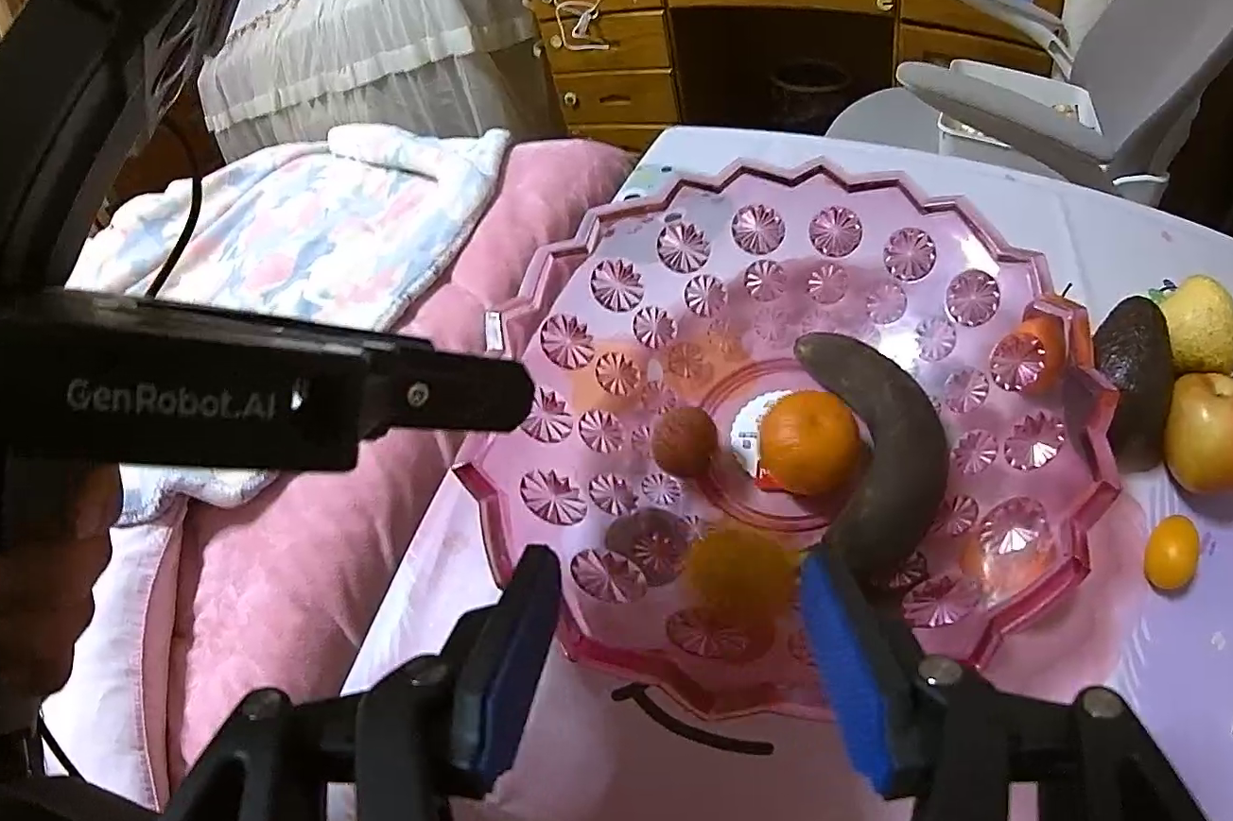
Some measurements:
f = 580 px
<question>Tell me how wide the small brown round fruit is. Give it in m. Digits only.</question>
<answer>0.031</answer>
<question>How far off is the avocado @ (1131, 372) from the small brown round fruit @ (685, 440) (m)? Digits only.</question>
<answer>0.219</answer>
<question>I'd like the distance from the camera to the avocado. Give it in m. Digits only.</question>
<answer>0.213</answer>
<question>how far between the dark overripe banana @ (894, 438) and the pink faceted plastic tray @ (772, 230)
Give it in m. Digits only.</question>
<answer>0.142</answer>
